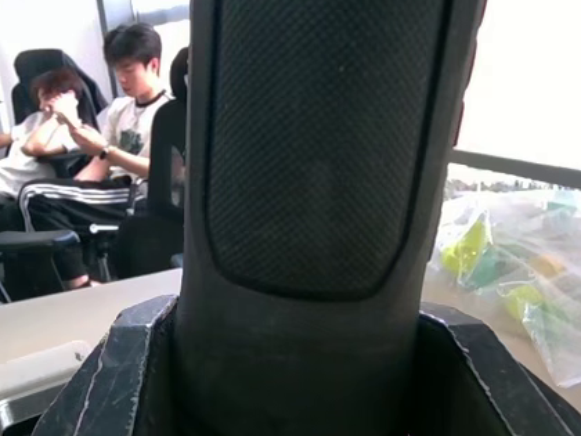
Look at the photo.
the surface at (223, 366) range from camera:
0.07 m
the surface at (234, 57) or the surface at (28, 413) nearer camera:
The surface at (234, 57)
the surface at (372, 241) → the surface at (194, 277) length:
0.02 m
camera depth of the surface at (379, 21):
0.06 m
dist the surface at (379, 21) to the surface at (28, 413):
0.23 m
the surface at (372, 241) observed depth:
0.06 m
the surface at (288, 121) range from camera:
0.06 m
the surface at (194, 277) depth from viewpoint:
0.07 m
